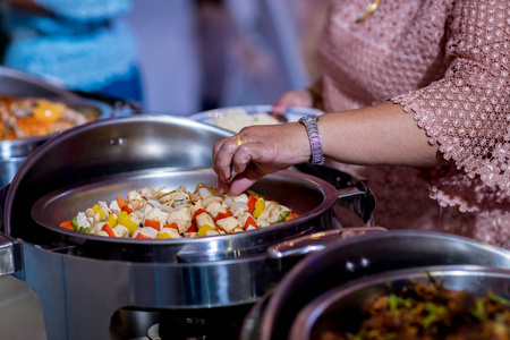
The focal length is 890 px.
The maximum extent of the food in pot at [178, 213] is roughly 275 mm.
In this photo, of the white plate and the food in pot at [178, 213], the one closer to the camera is the food in pot.
